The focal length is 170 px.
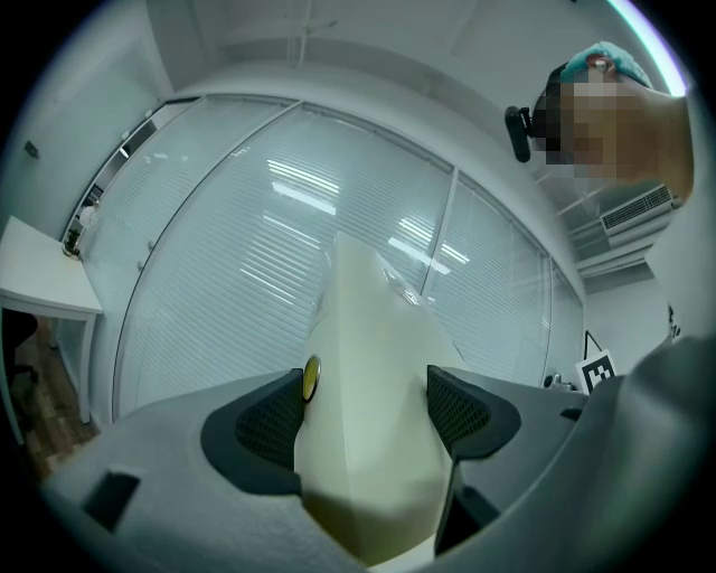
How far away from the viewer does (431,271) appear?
0.686 metres

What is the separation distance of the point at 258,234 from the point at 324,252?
0.258 meters

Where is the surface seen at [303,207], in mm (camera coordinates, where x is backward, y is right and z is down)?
(-619, -230, -312)

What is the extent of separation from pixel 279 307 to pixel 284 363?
0.600 ft

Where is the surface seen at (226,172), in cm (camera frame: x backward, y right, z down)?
(-56.3, -61.7, -51.8)

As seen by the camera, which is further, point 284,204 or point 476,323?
point 476,323

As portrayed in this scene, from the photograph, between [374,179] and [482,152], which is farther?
[482,152]

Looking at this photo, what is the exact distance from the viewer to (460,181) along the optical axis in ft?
2.951

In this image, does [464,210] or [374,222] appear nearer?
[374,222]

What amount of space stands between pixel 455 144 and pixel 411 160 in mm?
583

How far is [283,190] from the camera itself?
24.17 inches

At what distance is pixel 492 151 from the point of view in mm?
1144

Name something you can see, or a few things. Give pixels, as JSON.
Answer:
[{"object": "folder", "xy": [375, 370]}]

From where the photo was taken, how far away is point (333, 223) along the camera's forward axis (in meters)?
0.635

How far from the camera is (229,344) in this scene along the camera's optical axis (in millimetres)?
454

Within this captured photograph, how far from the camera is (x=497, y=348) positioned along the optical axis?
0.685 metres

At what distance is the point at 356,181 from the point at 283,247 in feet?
1.482

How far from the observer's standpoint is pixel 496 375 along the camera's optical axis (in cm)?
65.1
